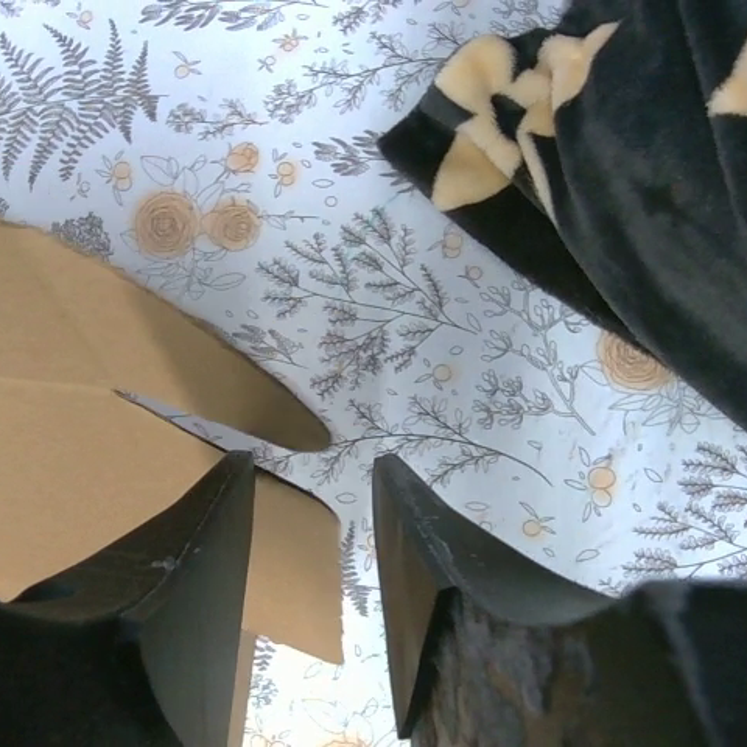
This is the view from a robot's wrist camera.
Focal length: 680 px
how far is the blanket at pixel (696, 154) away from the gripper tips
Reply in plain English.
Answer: The fingertips are 19.3 centimeters from the blanket.
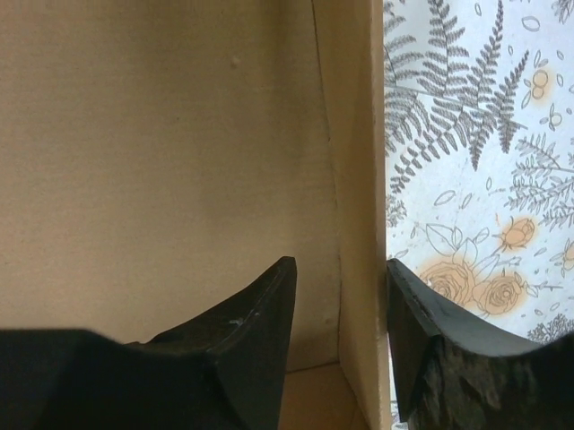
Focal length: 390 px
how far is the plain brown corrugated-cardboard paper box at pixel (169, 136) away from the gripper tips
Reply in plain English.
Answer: The fingertips are 8.7 centimeters from the plain brown corrugated-cardboard paper box.
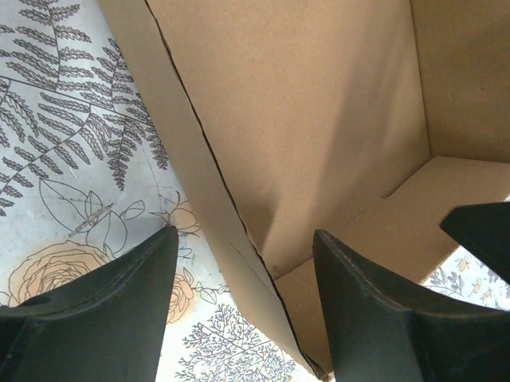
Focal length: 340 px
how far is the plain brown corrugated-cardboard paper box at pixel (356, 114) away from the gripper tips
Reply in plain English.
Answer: The fingertips are 10.3 centimeters from the plain brown corrugated-cardboard paper box.
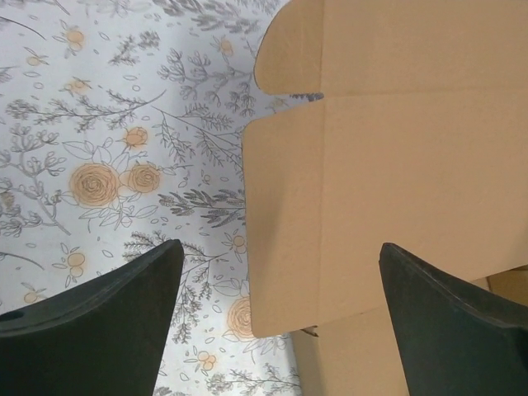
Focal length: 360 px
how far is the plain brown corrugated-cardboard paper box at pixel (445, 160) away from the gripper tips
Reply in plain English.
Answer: The fingertips are 18.4 centimeters from the plain brown corrugated-cardboard paper box at pixel (445, 160).
